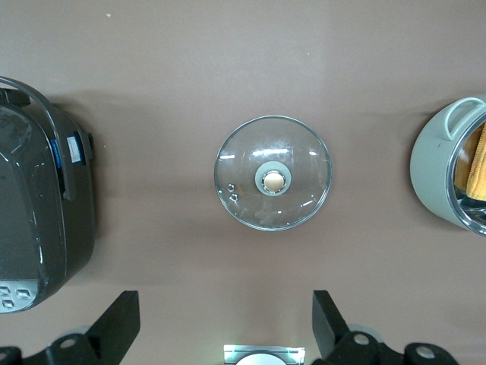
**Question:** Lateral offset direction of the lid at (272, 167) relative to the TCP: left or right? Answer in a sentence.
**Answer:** To line up with the lid at (272, 167), the gripper must shift right.

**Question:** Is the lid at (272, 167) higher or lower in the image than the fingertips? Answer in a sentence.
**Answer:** In the image, the lid at (272, 167) appears higher than the fingertips.

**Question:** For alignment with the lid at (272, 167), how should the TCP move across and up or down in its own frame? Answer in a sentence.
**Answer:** To center the lid at (272, 167) on the tool axis, the gripper moves 6.0 cm right and 6.2 cm up.

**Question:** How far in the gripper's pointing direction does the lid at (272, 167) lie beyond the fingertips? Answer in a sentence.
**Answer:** Projected onto the approach axis, the distance from the fingertips to the lid at (272, 167) comes to 40.0 cm.

